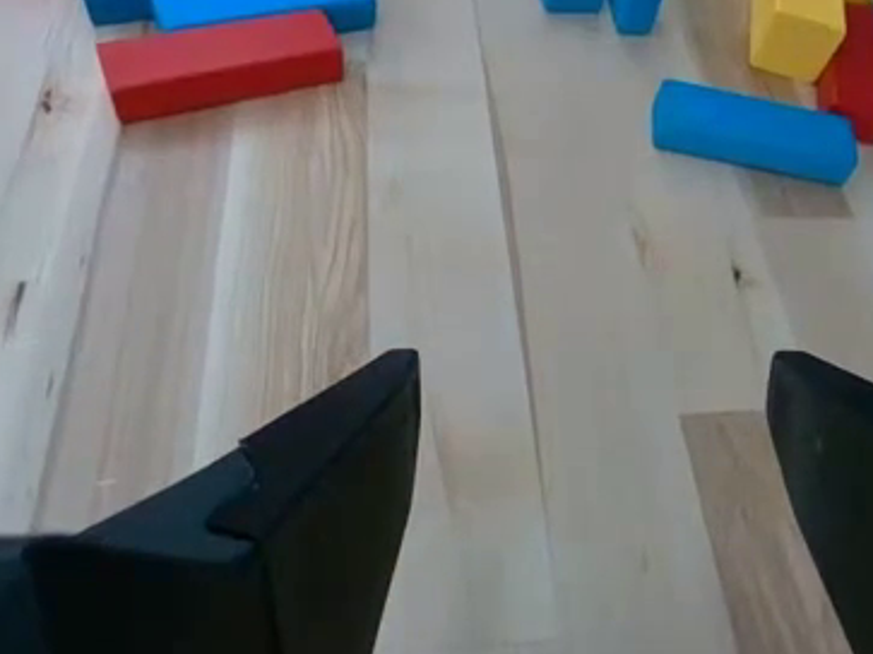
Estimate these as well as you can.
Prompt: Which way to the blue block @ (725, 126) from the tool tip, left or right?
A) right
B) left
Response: A

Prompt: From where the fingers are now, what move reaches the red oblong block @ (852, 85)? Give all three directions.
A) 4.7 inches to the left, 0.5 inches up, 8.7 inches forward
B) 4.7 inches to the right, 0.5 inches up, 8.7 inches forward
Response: B

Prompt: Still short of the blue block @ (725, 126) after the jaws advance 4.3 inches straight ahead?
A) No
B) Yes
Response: B

